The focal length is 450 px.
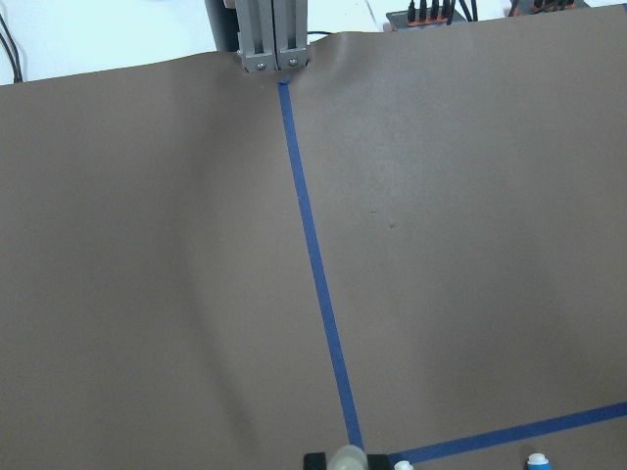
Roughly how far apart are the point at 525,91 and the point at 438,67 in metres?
0.092

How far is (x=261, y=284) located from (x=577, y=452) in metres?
0.286

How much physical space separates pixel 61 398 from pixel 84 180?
0.624 ft

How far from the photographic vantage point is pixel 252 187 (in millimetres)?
422

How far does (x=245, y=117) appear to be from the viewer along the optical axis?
1.464ft

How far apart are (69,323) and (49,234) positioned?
84 millimetres

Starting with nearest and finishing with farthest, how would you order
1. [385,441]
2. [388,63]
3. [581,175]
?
[385,441], [581,175], [388,63]

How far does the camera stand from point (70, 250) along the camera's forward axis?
399 mm

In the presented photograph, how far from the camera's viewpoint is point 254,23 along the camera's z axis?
42.4 centimetres

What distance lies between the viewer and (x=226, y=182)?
0.424 meters

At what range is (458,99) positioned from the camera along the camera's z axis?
1.512 ft

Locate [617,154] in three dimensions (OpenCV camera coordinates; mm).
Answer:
(299, -81, 445)

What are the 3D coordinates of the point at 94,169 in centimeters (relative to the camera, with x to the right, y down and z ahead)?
(-20.4, -6.2, 42.4)

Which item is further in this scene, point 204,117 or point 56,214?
point 204,117

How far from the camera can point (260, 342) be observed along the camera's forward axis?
1.238 ft

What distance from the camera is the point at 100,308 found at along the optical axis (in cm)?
38.3

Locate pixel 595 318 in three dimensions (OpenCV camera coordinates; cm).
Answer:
(24.3, 7.1, 39.2)

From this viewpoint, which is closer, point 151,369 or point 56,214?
point 151,369

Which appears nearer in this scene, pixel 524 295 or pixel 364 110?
pixel 524 295

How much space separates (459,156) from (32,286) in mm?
403

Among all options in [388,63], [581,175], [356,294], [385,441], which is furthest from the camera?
[388,63]

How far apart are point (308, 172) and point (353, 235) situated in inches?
2.93

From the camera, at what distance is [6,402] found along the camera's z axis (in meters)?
0.356
